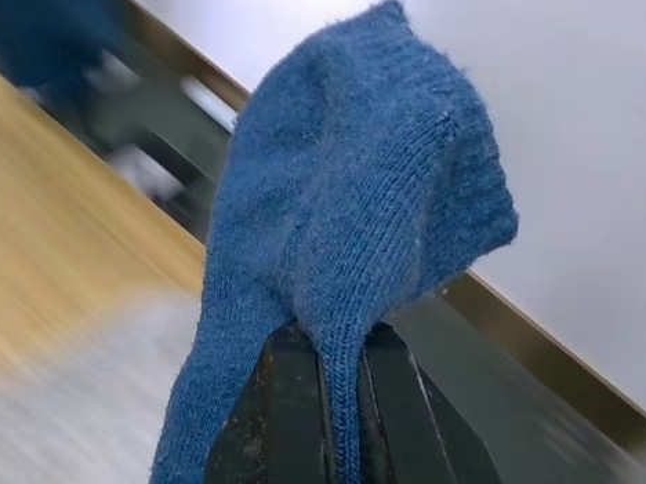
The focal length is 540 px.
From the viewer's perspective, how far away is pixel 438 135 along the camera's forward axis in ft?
0.30

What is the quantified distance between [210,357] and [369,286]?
4.2 cm

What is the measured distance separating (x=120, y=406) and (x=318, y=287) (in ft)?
0.54

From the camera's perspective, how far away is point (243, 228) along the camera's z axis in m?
0.12

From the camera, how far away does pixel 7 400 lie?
200mm

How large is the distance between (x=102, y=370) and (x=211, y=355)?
5.47 inches

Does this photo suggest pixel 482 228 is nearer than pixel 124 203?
Yes

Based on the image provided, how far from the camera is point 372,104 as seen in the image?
4.02 inches

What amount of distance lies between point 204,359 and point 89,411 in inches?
5.11

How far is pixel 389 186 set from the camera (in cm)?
8.7

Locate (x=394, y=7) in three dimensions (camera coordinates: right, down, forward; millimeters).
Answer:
(17, -55, 131)

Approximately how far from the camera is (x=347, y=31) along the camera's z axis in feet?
0.42

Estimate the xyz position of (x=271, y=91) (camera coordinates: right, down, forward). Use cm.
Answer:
(-1.3, -3.8, 13.9)

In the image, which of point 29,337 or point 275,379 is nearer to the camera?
point 275,379

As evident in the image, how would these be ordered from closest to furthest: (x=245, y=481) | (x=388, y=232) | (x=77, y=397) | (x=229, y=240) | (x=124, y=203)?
(x=245, y=481), (x=388, y=232), (x=229, y=240), (x=77, y=397), (x=124, y=203)

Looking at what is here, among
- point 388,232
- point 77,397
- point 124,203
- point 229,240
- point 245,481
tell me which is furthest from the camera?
point 124,203

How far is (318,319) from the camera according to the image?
0.08 meters

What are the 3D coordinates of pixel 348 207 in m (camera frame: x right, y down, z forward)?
(0.004, -0.005, 0.088)

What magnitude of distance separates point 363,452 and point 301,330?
0.02 metres

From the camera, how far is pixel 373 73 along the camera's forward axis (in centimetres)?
10.9

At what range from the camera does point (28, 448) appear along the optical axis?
189 millimetres

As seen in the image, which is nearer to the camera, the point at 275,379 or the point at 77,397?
the point at 275,379
